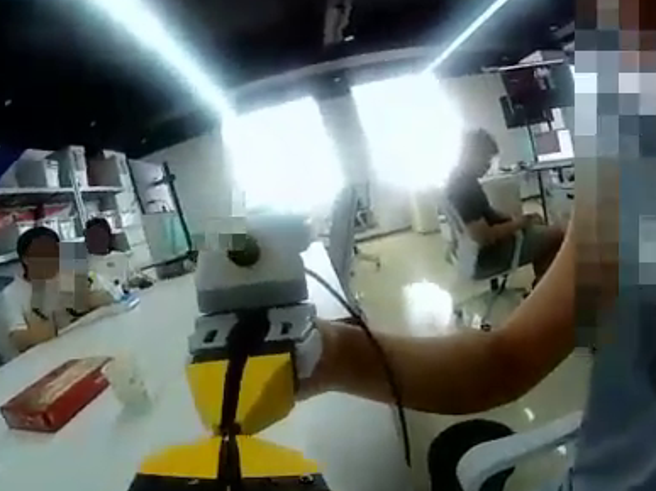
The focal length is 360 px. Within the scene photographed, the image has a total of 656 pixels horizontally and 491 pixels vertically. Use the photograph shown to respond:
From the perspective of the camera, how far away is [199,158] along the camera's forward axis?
16.136 ft

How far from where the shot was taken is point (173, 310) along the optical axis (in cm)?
116.7

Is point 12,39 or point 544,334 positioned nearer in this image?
point 544,334

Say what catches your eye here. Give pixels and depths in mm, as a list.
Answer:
- small white cup [126, 385]: 482 mm
- red box [55, 393]: 472 mm

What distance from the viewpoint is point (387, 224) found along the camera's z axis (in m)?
5.205

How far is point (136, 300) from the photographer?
4.579 ft

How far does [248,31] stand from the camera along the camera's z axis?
10.726 ft

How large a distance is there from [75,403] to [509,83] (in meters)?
3.032

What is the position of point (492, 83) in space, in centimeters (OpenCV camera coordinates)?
(284.0, -262.3, 502.6)

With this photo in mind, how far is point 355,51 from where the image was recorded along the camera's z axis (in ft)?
13.924

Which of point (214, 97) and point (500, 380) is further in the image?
point (214, 97)

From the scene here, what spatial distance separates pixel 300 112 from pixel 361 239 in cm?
204.6

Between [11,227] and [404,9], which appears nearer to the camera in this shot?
[11,227]

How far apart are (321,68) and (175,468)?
16.376 feet

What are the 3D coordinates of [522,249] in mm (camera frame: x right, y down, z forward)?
(1169, 1, 1897)

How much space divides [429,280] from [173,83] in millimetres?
3589

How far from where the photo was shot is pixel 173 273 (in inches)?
87.62

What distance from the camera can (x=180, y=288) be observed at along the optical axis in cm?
159.1
